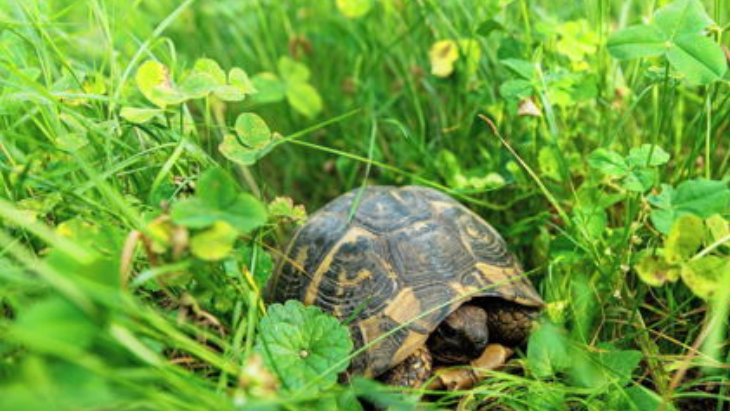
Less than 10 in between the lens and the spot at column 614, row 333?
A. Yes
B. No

B. No

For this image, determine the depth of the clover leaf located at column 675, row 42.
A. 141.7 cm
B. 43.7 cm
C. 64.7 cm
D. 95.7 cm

B. 43.7 cm

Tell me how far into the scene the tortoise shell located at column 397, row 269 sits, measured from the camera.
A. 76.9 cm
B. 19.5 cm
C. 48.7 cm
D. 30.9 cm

C. 48.7 cm

